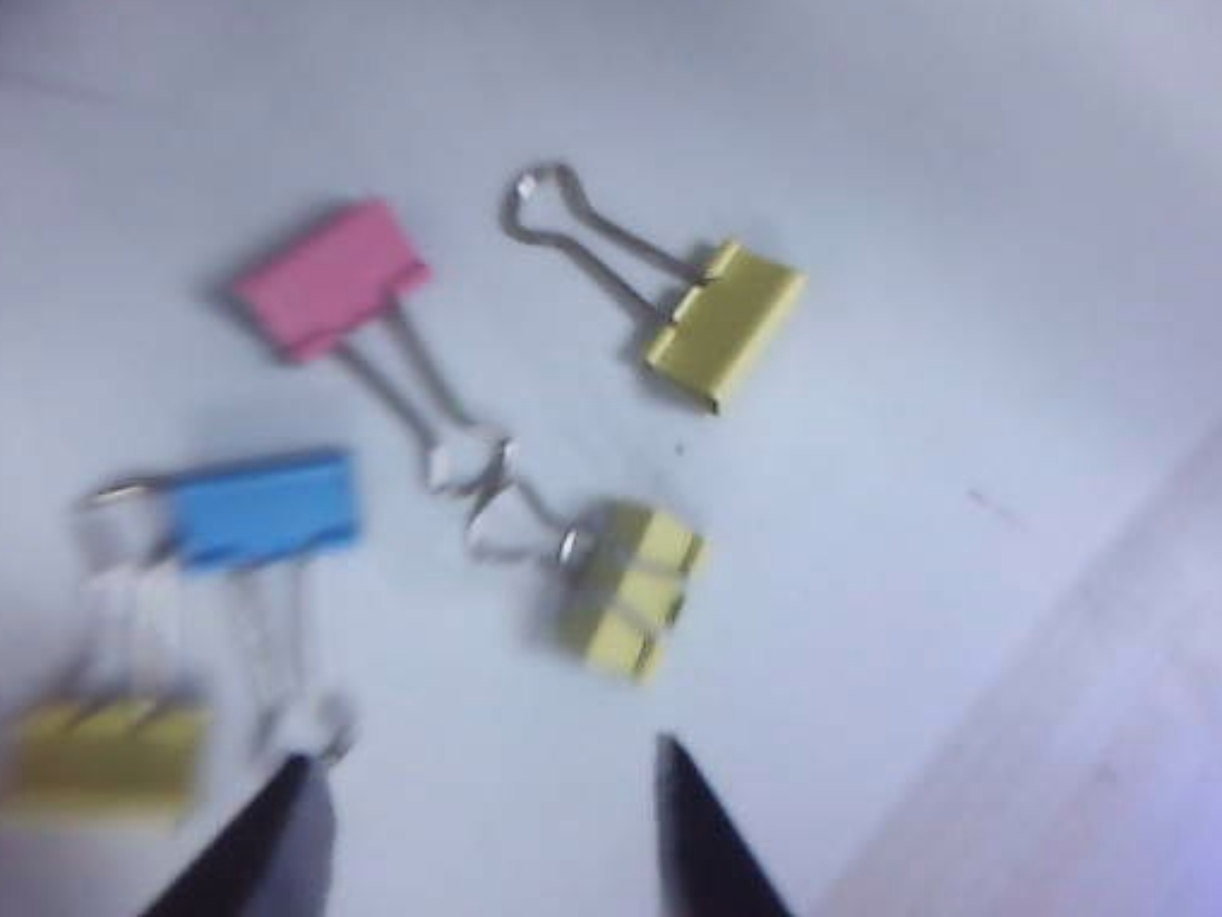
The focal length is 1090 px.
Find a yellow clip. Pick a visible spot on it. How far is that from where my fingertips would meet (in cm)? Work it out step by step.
Where the fingertips would meet: at (492, 780), depth ≈ 9.5 cm
Yellow clip: at (116, 759), depth ≈ 15.8 cm
Forward = object depth - fingertip depth = 15.8 - 9.5 = 6.3 cm
Right of the fingertips ≈ -6.0 cm
Down from the fingertips ≈ 2.2 cm
Straight-line distance = √(forward² + right² + down²) = √(6.3² + (-6.0)² + 2.2²) = 9.0 cm
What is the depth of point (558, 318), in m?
0.179
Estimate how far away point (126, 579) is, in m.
0.165
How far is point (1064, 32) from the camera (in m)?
0.200
